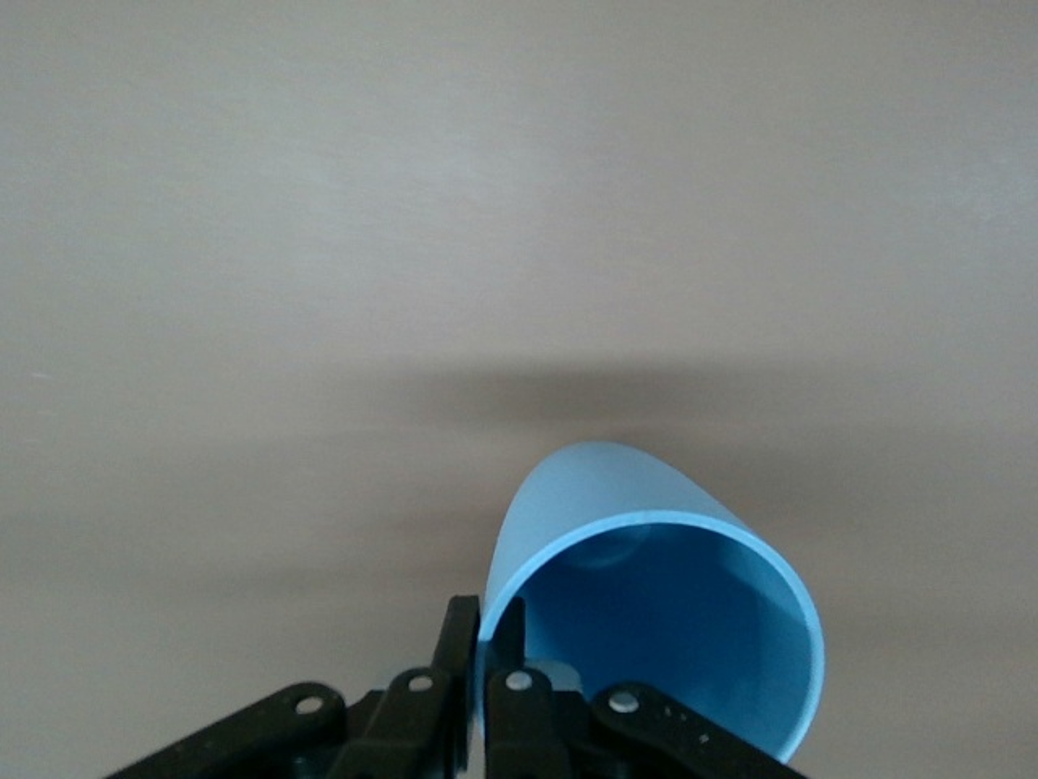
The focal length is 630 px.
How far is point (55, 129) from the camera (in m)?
0.286
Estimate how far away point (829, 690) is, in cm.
35.6
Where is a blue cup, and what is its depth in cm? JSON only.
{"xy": [639, 576], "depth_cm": 24.4}
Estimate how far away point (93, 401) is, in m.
0.312
